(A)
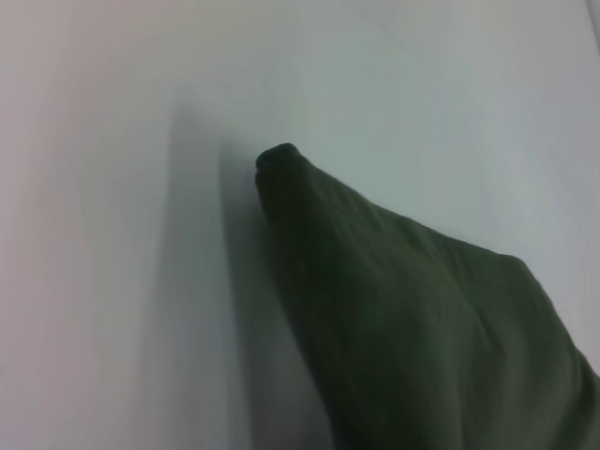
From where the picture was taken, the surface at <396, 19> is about 37.5 centimeters away.
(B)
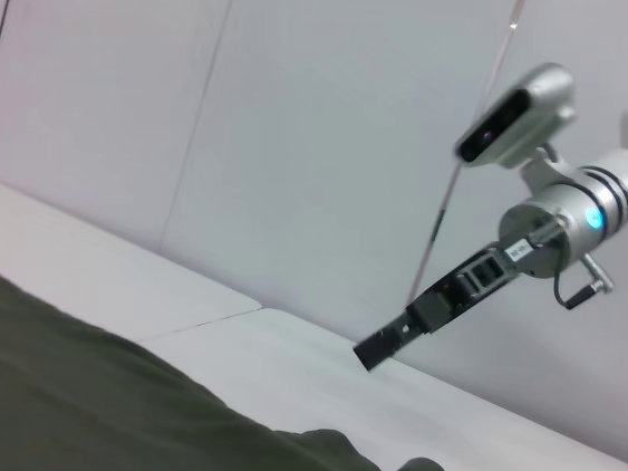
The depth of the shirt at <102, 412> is 49.4 centimeters.
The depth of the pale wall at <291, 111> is 88.4 centimeters.
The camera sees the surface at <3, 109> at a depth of 105.4 centimeters.
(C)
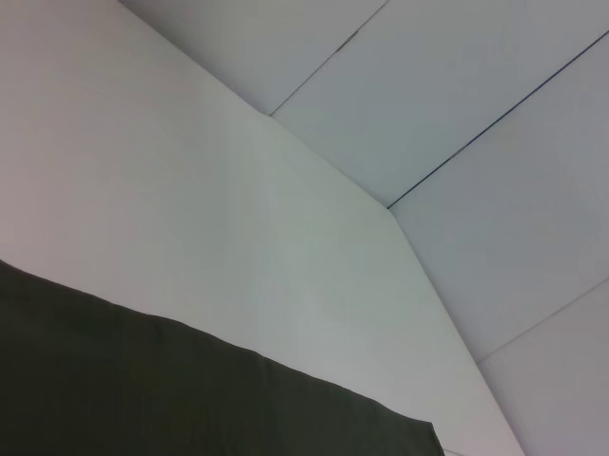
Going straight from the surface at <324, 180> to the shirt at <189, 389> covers 62.3 centimeters.
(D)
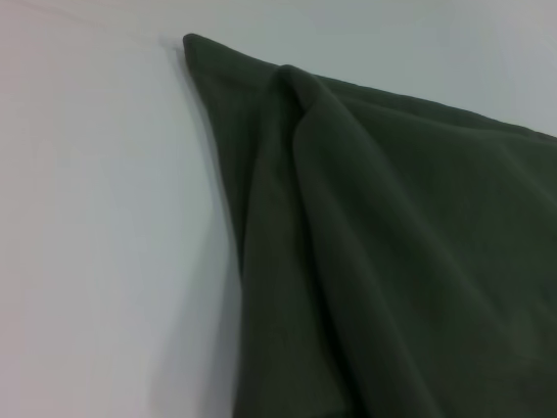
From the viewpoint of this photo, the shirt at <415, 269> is 27.0 centimeters away.
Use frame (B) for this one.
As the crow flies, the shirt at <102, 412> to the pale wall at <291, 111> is 50.2 centimeters.
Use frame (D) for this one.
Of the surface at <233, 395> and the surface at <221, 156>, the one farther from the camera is the surface at <221, 156>.
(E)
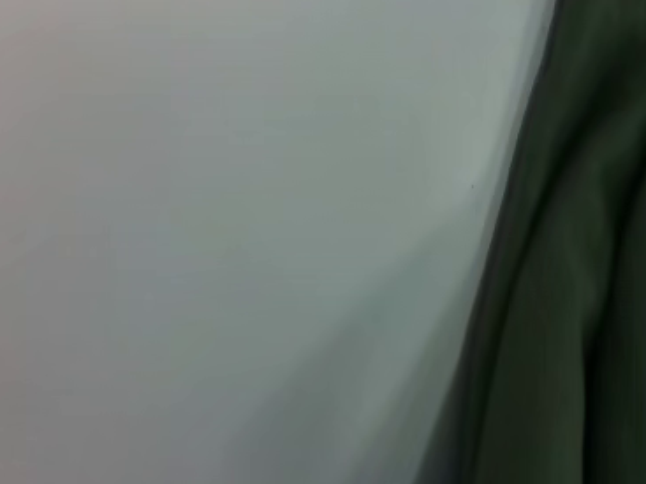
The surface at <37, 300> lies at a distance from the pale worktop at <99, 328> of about 0.9 centimeters.
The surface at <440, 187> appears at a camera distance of 19.7 centimeters.
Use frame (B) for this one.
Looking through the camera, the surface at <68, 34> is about 99.9 centimeters away.
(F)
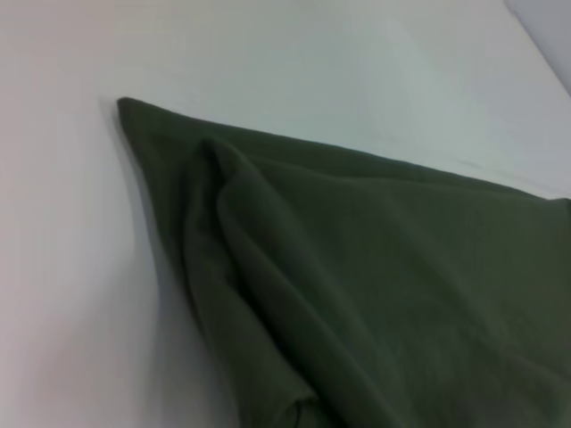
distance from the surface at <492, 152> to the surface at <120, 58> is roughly 39.7 centimeters
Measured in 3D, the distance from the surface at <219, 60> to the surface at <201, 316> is 19.2 centimeters.
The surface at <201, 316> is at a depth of 24.5 centimeters.
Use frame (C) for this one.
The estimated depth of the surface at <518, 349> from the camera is 92.4 centimeters.
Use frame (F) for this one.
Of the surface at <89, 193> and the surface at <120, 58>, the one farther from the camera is the surface at <120, 58>.
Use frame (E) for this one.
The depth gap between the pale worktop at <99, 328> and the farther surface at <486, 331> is 6.3 centimeters.
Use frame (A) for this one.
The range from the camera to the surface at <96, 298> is 16.9 centimeters.
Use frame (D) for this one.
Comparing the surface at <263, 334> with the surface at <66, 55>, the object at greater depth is the surface at <66, 55>.
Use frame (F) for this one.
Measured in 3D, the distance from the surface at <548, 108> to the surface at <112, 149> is 69.2 centimeters.
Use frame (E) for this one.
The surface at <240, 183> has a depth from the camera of 15.9 centimeters.
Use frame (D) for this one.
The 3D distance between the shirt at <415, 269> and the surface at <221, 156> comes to 9.7 centimeters.
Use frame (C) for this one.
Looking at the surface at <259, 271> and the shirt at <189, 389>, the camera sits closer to the shirt at <189, 389>.
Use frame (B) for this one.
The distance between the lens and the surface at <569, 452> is 73.0 centimeters.
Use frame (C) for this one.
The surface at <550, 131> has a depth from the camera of 101.1 centimeters.
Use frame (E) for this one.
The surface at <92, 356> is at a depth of 13.7 centimeters.
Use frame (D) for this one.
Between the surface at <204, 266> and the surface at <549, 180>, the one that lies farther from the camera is the surface at <549, 180>.
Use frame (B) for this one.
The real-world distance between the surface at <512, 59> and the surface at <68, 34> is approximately 63.1 centimeters.
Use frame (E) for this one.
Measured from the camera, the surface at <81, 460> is 13.5 centimeters away.
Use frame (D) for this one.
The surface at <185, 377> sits 19.6 centimeters from the camera.
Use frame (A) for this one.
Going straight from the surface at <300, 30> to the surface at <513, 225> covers 22.5 centimeters.
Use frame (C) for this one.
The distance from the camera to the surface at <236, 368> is 43.9 centimeters.
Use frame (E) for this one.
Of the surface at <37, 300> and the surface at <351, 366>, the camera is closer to the surface at <37, 300>.
